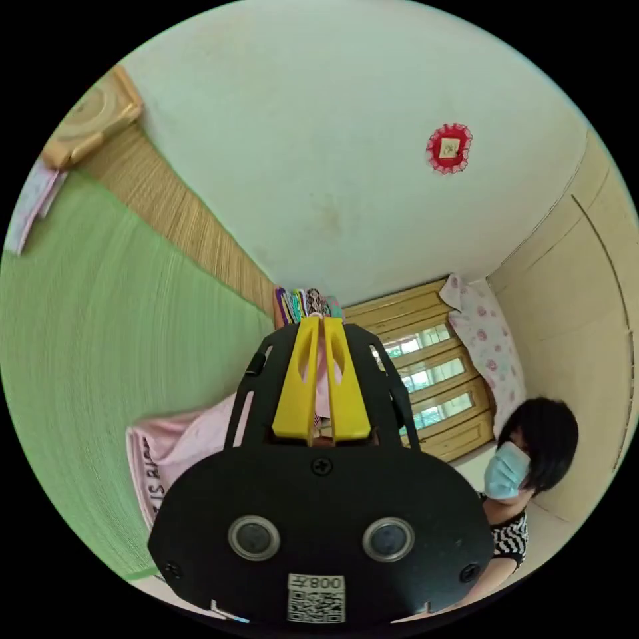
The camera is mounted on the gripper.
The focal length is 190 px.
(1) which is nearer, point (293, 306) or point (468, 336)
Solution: Point (293, 306), by the look of it.
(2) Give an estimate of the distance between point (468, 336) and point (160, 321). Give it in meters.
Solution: Straight line: 2.056 meters.
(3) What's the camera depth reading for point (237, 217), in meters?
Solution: Roughly 0.620 meters from the viewpoint.
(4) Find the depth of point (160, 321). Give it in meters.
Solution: That's 0.302 meters.
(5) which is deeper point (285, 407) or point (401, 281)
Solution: The more distant is point (401, 281).
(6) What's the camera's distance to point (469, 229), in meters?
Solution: 0.995 meters from the camera.
